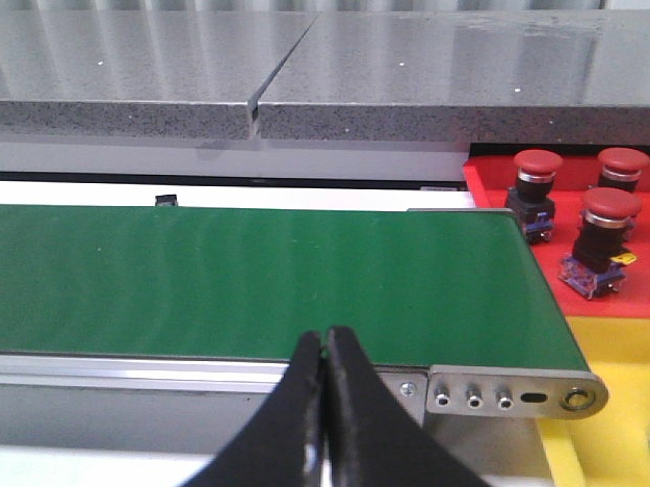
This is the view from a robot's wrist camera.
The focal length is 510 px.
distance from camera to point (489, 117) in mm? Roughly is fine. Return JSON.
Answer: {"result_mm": 490}
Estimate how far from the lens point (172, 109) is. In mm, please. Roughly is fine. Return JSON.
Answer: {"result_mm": 510}
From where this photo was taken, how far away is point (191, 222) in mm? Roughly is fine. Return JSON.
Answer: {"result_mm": 363}
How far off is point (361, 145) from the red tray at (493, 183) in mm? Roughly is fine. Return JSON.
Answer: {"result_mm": 144}
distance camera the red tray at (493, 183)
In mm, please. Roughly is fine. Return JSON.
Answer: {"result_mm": 535}
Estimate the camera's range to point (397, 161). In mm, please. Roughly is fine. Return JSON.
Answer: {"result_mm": 541}
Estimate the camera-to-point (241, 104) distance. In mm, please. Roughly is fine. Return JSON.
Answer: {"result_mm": 500}
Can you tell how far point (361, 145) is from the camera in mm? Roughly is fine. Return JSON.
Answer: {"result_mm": 527}
